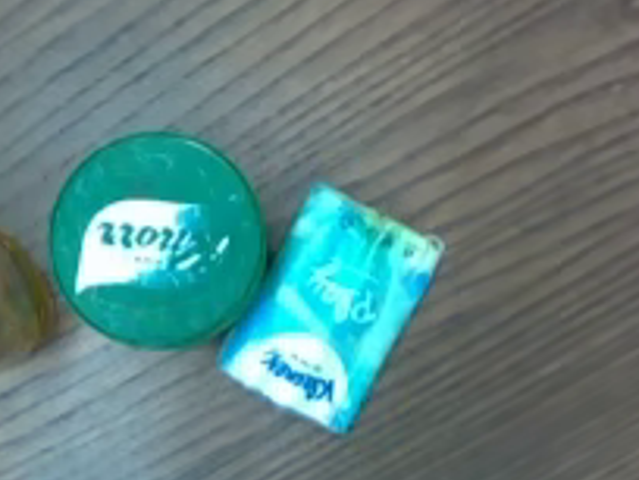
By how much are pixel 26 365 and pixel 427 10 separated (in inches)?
7.83

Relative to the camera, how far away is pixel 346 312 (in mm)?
363

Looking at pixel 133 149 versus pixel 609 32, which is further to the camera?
pixel 609 32

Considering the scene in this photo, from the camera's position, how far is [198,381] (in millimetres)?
383

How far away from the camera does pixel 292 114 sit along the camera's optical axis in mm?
394

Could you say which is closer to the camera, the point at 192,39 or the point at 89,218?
the point at 89,218

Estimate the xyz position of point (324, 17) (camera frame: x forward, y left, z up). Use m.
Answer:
(0.398, 0.001, 0.083)

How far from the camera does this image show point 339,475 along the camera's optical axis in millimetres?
385

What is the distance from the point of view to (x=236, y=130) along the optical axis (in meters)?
0.392

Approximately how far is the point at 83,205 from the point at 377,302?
4.50 inches

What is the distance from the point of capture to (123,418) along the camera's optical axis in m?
0.380

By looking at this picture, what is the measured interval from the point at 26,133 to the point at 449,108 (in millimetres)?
157

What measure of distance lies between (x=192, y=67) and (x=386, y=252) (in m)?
0.103

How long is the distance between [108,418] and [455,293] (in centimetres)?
13.6

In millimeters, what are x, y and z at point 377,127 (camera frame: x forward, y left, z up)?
(396, -19, 41)

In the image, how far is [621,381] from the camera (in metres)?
0.396

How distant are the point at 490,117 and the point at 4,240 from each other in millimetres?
182

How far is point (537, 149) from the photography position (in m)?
0.400

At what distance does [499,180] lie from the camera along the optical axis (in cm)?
39.8

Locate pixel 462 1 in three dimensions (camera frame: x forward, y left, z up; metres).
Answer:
(0.402, -0.048, 0.086)
